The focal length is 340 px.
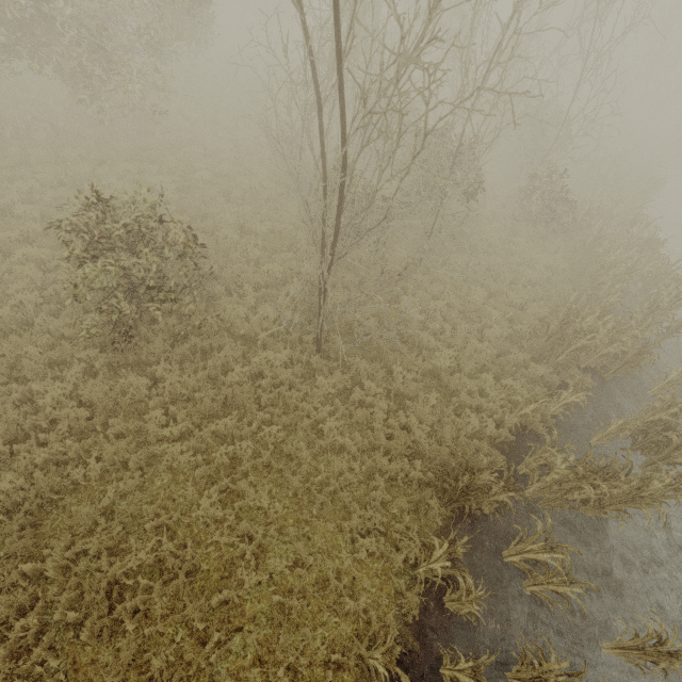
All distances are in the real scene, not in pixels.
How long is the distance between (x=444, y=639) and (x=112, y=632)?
197 inches

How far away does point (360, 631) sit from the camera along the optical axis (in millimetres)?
5348

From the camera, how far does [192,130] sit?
54.0ft

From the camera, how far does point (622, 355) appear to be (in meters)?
9.76

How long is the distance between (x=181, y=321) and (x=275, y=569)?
6.13 meters

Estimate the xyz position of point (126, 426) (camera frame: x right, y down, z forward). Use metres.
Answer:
(-4.23, 1.69, 6.71)

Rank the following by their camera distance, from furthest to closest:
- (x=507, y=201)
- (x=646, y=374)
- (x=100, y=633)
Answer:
(x=507, y=201) > (x=646, y=374) > (x=100, y=633)

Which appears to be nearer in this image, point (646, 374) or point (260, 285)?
point (260, 285)

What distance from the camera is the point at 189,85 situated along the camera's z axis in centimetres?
1948

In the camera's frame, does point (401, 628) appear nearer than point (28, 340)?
Yes

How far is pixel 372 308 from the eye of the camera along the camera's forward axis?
988 cm

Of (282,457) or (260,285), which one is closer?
(282,457)

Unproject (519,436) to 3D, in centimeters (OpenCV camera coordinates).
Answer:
(437, 233, 834)

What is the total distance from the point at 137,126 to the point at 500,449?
1875cm

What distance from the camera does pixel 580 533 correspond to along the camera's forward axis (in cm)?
709

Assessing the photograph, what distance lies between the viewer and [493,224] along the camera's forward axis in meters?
14.9

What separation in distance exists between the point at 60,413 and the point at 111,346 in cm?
197

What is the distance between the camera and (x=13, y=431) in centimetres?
617

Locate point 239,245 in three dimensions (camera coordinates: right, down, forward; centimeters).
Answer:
(-337, -316, 1129)

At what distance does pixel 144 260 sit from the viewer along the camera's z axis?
6809 mm

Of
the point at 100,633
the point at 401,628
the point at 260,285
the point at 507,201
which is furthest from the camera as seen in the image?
the point at 507,201

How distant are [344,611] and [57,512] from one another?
5.00 meters

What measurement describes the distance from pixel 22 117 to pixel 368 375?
1723 cm
